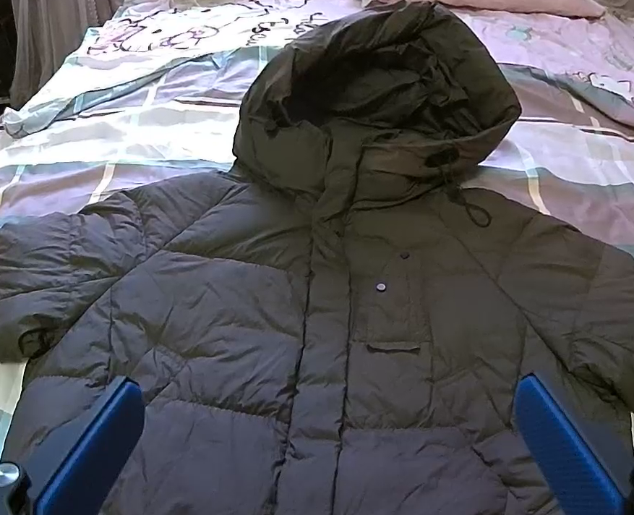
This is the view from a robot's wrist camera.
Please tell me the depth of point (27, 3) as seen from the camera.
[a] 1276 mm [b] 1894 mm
[a] 1276 mm
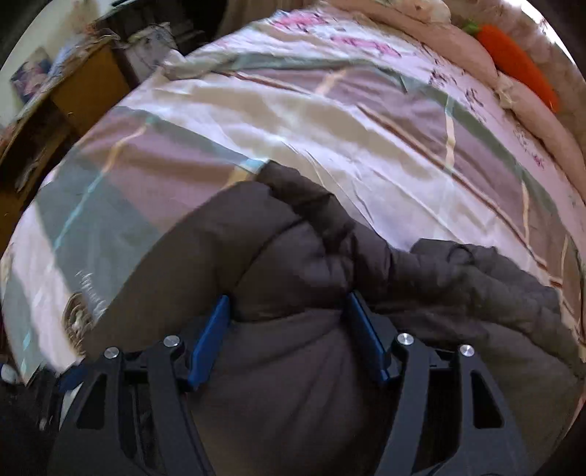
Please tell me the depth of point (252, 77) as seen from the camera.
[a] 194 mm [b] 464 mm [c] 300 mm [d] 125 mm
[c] 300 mm
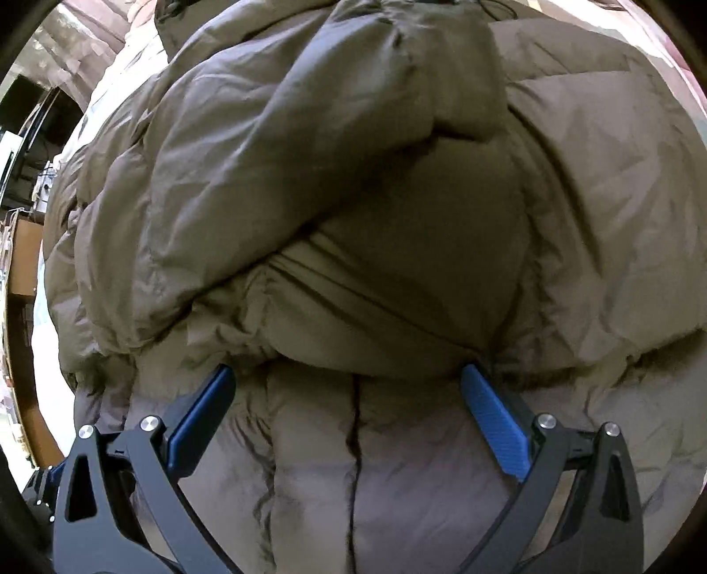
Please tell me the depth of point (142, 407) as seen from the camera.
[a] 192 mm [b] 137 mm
[b] 137 mm
